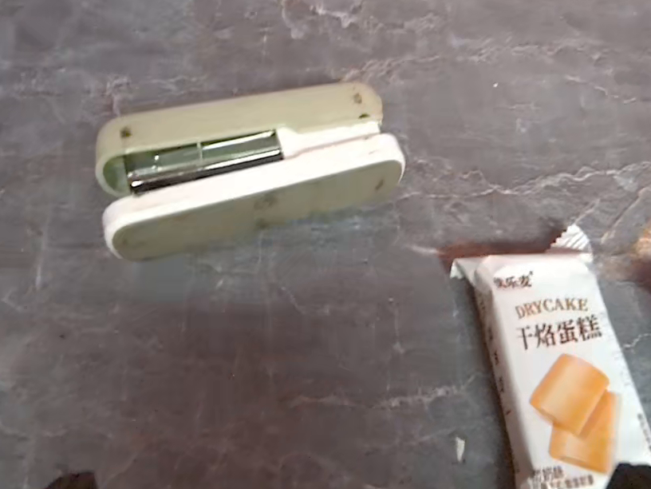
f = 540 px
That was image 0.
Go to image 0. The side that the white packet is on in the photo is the right.
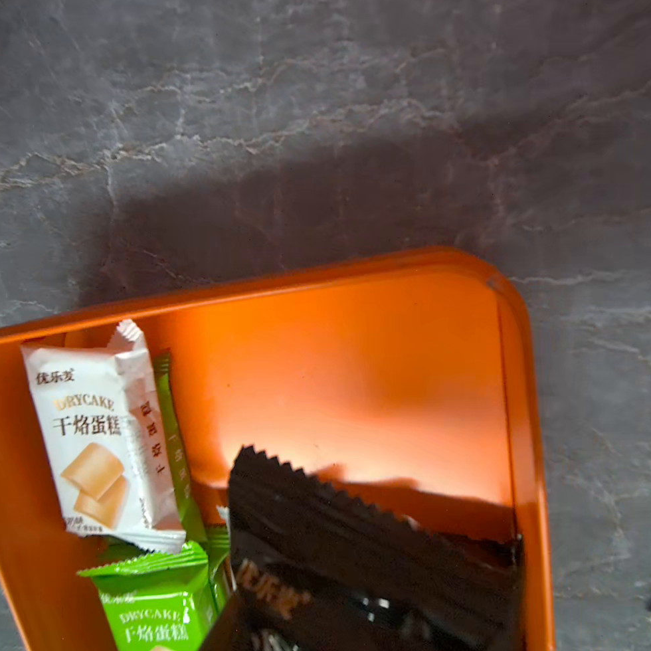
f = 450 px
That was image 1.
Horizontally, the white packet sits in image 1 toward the left.
